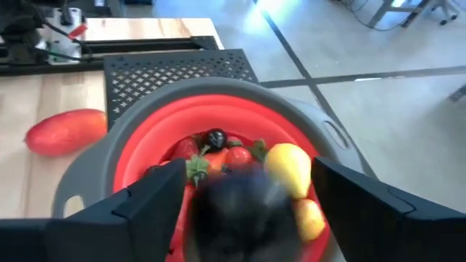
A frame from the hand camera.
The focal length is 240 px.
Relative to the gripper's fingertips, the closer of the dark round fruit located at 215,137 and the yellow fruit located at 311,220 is the yellow fruit.
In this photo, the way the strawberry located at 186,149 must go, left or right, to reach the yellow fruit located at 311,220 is right.
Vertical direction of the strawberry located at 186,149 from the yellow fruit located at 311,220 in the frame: up
